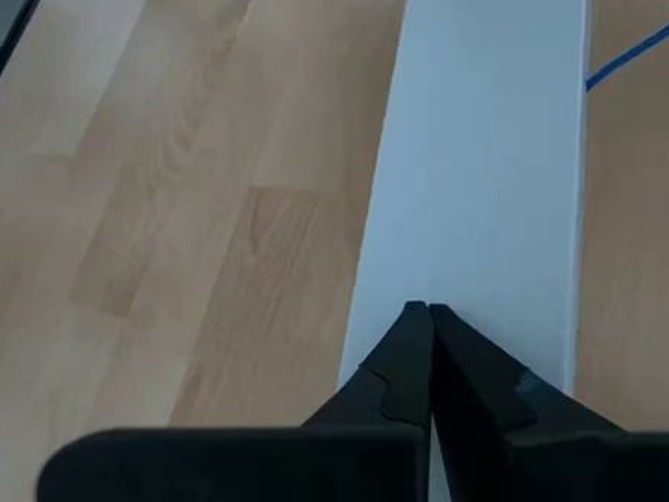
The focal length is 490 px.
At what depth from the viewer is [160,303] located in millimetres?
230

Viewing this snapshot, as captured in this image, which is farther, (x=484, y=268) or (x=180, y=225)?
(x=180, y=225)

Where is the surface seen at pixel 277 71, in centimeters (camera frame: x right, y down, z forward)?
(-2.6, -8.6, 23.6)

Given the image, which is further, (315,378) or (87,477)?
(315,378)

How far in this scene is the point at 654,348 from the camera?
0.136m

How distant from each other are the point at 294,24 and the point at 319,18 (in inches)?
0.53

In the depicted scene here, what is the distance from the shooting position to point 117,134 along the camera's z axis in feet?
0.886

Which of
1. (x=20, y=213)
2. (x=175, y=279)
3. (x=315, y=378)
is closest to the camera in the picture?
(x=315, y=378)

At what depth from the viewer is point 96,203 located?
0.864ft

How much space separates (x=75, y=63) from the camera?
30.3cm

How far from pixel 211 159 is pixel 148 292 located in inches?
2.69

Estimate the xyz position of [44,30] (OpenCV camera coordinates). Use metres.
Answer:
(-0.183, -0.140, 0.329)

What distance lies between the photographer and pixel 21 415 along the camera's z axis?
24.6cm

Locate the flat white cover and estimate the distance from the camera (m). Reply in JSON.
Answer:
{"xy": [484, 153], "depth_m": 0.117}

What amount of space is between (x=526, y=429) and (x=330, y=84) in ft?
0.632

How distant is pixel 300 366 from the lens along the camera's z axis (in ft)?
0.621

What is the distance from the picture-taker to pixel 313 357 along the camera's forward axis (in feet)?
0.616

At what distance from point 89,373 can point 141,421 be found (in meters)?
0.041
